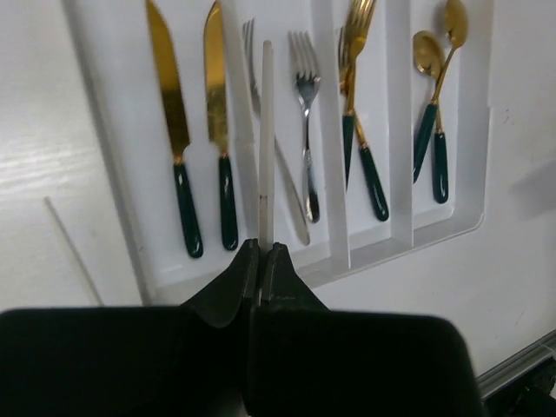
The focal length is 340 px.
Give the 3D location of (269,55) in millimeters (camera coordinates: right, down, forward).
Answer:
(-7, -124, 269)

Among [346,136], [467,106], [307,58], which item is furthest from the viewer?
[467,106]

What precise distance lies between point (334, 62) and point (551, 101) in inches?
14.42

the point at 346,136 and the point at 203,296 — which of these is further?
the point at 346,136

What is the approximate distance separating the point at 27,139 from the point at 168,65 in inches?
4.24

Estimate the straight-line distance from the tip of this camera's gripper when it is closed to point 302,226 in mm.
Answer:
178

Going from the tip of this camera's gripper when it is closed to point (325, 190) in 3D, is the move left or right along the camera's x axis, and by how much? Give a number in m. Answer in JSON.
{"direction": "right", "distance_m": 0.051}

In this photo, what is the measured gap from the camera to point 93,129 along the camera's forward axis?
23.9 centimetres

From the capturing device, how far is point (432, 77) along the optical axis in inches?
13.68

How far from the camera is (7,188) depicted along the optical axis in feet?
0.745

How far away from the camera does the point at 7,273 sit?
239 mm

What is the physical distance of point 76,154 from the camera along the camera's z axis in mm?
239

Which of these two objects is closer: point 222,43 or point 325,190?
point 222,43

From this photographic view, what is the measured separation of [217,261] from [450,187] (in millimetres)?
284

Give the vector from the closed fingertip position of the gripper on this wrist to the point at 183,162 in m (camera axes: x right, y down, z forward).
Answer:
(-0.067, -0.055, 0.115)

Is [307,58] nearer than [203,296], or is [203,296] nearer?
[203,296]

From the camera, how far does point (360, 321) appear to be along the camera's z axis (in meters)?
0.033

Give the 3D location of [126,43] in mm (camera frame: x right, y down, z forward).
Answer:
(-105, -117, 233)

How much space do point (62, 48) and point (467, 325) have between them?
571 mm

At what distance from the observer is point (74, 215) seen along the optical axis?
248 millimetres

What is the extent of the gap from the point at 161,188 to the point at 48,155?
77 mm

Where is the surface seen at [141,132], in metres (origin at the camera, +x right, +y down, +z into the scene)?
(-0.101, -0.058, 0.251)

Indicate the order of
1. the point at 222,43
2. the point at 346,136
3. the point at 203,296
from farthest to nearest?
the point at 346,136, the point at 222,43, the point at 203,296

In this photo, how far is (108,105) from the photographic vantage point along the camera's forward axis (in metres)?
0.237

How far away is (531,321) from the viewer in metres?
0.573

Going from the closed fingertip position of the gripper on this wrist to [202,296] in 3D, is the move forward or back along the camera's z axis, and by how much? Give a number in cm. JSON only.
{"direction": "back", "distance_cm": 6.2}

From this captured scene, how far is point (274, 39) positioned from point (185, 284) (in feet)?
0.711
